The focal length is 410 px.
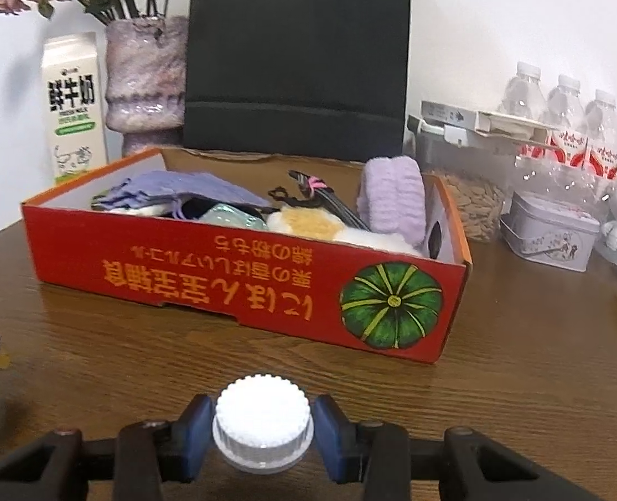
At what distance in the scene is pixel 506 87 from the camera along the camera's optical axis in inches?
18.71

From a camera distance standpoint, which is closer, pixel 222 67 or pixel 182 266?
pixel 182 266

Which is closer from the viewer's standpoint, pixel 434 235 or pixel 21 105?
pixel 434 235

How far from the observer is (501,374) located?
23.8 centimetres

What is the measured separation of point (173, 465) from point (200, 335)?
0.569ft

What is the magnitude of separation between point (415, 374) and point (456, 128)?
0.871 feet

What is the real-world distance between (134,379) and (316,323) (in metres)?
0.113

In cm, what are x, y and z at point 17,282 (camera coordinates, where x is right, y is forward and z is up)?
(-25.4, 29.6, -2.0)

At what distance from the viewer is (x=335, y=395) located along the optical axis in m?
0.213

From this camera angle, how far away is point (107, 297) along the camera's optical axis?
0.925 feet

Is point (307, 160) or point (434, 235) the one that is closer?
point (434, 235)

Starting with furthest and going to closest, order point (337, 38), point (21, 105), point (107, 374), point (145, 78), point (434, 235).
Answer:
point (21, 105)
point (145, 78)
point (337, 38)
point (434, 235)
point (107, 374)

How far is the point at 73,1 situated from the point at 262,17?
38.2 centimetres

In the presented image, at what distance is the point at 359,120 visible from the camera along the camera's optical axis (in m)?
0.417

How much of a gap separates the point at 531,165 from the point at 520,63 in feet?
0.434

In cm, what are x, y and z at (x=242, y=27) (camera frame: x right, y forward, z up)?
(-6.6, 40.8, 25.2)

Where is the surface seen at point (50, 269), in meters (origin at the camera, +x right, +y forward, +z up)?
(-0.207, 0.285, -0.009)

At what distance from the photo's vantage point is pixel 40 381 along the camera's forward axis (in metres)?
0.195

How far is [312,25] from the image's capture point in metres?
0.392

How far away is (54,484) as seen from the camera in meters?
0.055

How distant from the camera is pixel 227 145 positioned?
459 mm

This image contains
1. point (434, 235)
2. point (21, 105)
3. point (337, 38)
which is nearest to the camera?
point (434, 235)

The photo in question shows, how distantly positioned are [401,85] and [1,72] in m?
0.713
